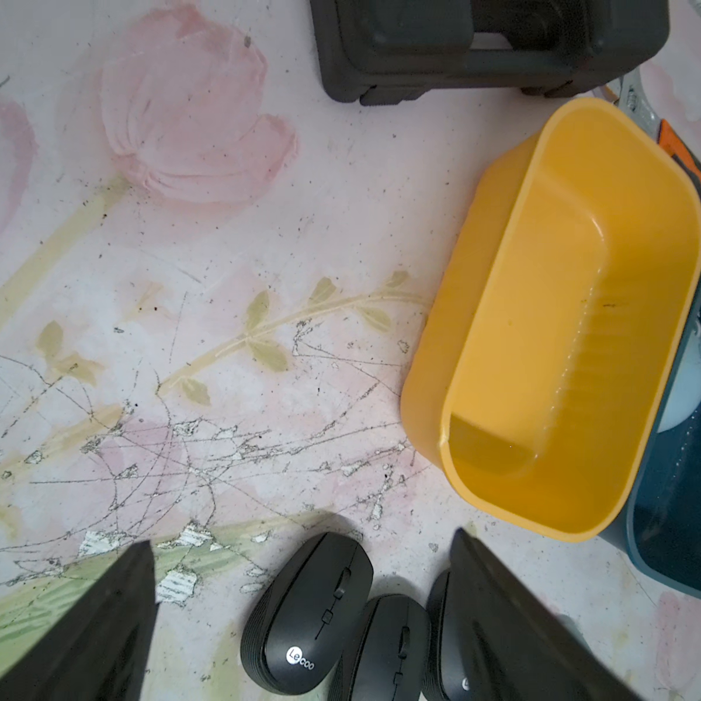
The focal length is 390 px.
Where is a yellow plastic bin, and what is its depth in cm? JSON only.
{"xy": [533, 390], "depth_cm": 31.2}
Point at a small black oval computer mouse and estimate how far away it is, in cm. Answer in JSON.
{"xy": [447, 663], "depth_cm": 27.3}
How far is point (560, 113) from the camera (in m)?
0.228
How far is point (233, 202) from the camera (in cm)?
24.0
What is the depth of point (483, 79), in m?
0.248
